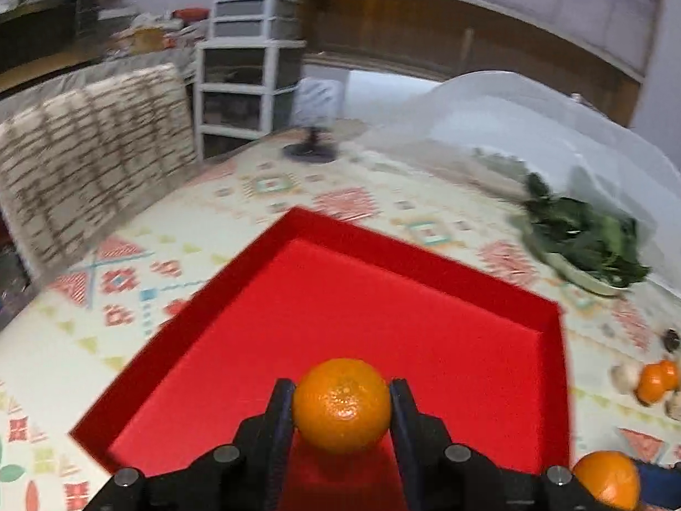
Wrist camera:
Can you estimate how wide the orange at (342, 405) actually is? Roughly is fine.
3 cm
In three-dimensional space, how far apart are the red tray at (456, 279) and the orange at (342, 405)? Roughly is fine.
18 cm
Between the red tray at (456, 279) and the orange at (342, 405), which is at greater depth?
the red tray
